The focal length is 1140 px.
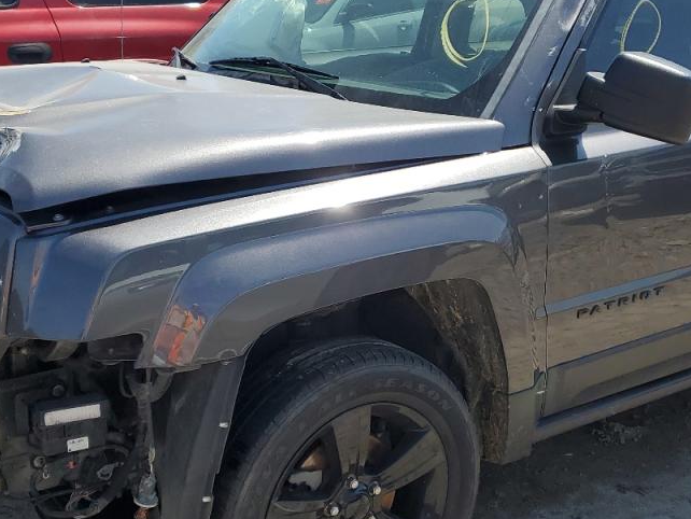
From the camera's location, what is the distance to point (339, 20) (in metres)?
3.63

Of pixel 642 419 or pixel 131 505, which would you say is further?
pixel 642 419

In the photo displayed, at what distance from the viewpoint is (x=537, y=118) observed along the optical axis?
3104 mm

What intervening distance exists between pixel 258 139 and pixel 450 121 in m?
0.59

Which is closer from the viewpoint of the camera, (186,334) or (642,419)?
(186,334)

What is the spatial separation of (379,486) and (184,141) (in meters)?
0.99

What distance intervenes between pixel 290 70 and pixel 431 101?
1.78 ft

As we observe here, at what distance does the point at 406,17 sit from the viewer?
343 centimetres

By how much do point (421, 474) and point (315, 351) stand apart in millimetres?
477

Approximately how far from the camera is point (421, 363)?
2.92 meters

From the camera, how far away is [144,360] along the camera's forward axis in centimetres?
240

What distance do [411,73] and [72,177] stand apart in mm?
1192

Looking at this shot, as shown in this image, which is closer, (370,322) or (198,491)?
(198,491)

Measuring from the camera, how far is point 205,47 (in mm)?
3923

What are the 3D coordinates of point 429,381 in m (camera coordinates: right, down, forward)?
(0.22, 0.31, 2.89)

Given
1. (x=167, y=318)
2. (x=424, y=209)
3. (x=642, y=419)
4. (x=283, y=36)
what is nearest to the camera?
(x=167, y=318)

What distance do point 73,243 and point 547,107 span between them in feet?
4.58

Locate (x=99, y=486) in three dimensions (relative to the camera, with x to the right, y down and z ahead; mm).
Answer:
(-560, 519, 2637)

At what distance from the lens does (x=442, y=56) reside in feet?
10.8

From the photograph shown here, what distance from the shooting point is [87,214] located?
97.1 inches

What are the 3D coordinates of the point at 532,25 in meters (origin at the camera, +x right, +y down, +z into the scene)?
(0.52, -0.66, 3.17)

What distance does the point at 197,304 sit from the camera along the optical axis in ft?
7.94

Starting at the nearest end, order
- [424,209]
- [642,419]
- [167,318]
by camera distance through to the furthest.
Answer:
[167,318] → [424,209] → [642,419]
